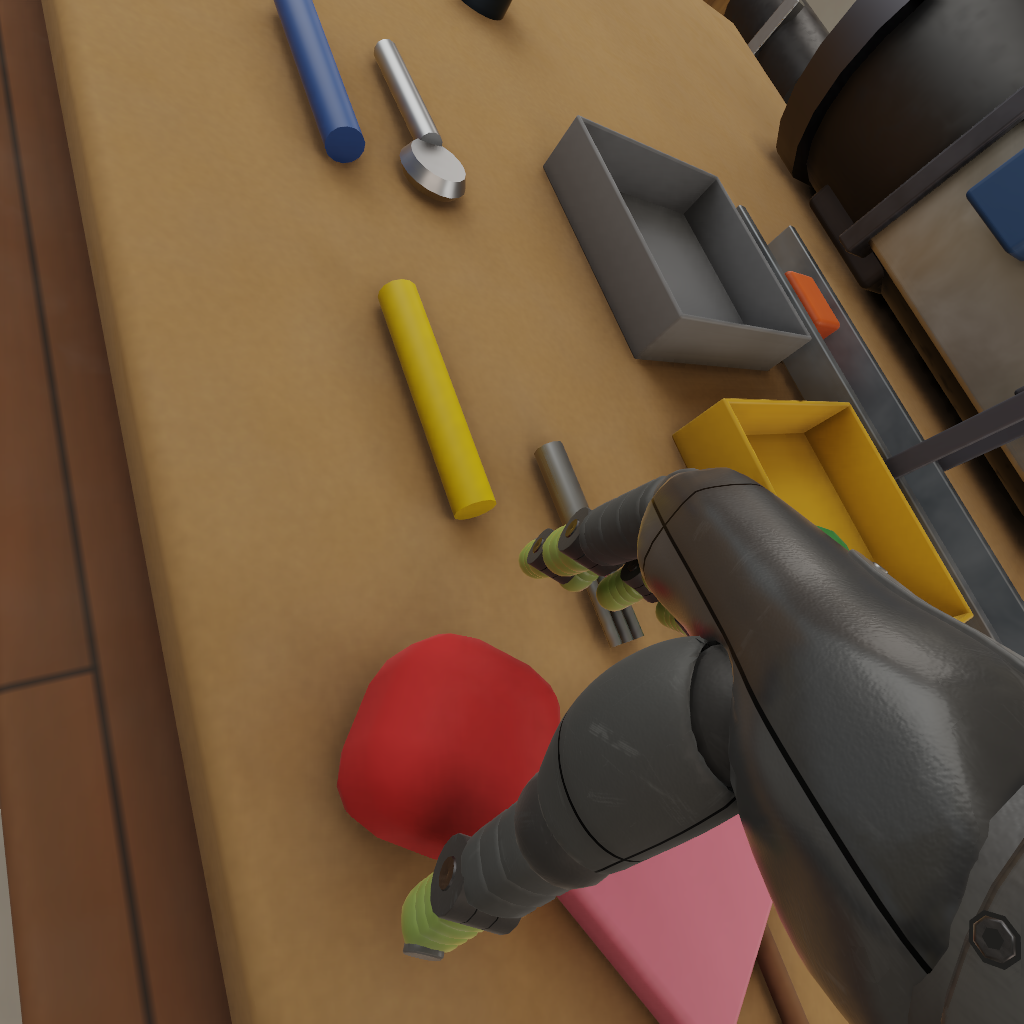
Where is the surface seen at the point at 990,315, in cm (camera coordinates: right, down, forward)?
(50.8, -20.9, 64.1)

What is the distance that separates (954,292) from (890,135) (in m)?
0.211

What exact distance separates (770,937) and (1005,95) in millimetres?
821

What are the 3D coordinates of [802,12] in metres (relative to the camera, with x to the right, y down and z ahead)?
(1.120, -1.925, 2.327)

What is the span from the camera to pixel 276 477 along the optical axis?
0.233 metres

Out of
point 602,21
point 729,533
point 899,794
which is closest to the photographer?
point 899,794

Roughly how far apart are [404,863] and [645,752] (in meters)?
0.142

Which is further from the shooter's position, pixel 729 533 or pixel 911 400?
pixel 911 400

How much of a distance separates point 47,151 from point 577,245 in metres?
0.313

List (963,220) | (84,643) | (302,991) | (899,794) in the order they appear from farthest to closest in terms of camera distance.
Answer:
1. (963,220)
2. (84,643)
3. (302,991)
4. (899,794)

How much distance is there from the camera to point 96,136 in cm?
25.7

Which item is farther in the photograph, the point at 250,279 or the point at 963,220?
the point at 963,220

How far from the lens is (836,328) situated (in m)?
0.570

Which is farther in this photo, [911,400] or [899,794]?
[911,400]

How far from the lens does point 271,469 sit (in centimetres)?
23.4

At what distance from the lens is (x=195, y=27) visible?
12.59 inches

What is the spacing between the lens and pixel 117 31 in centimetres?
28.9

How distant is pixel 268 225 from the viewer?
0.943 ft

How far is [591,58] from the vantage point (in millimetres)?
631

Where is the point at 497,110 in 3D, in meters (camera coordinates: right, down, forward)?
(-0.011, -0.310, 0.466)

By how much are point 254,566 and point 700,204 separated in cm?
52.8

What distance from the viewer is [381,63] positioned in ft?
1.274

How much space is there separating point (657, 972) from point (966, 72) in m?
0.884
